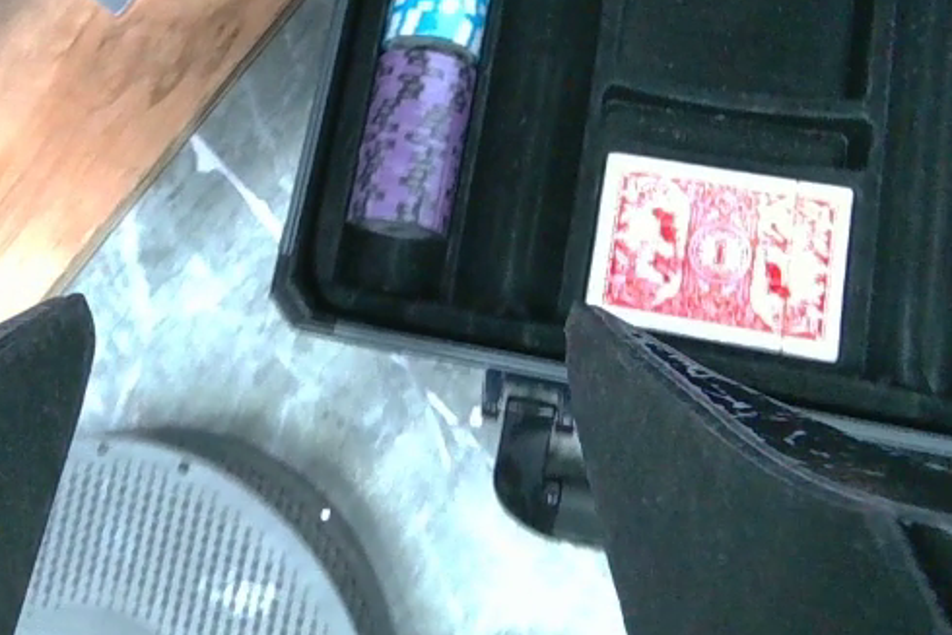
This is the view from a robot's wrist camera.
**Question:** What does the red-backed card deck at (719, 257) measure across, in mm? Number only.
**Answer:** 91

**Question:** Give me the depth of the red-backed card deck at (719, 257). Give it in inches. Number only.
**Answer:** 12.3

